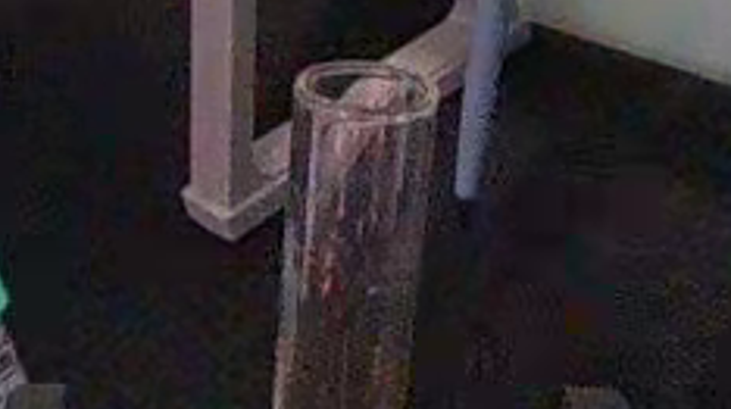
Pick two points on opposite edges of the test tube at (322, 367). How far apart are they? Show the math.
Real size ≈ 1.8 cm
Edge pixels: (275, 364), (406, 373)
Size in pixels = √((406 − 275)² + (373 − 364)²) = 131 px
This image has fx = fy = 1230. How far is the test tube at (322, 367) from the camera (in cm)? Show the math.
Distance = focal length × real size ÷ size in pixels = 1230 × 1.8 ÷ 131 = 16.9 cm
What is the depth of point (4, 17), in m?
0.610
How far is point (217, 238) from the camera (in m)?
0.430
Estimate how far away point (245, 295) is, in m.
0.404
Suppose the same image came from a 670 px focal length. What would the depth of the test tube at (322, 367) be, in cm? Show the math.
Distance = focal length × real size ÷ size in pixels = 670 × 1.8 ÷ 131 = 9.2 cm
